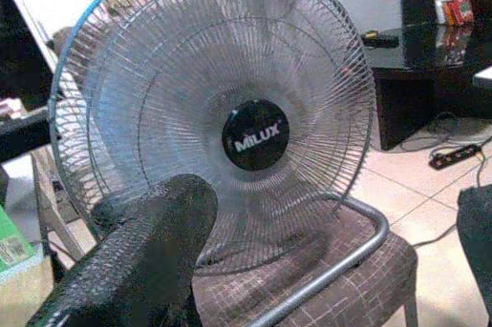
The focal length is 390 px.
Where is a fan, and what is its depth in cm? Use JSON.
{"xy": [214, 67], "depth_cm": 43.2}
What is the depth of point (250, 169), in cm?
47.2
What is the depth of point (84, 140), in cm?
41.1
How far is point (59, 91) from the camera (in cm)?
40.1
